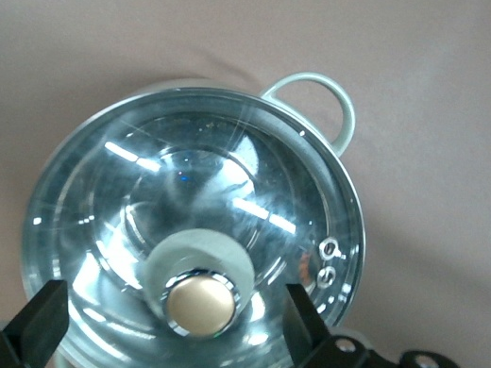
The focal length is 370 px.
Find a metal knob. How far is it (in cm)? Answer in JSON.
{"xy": [199, 302], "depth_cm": 20.4}
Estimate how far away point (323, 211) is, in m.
0.268
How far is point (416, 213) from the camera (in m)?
0.404
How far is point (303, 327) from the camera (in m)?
0.120
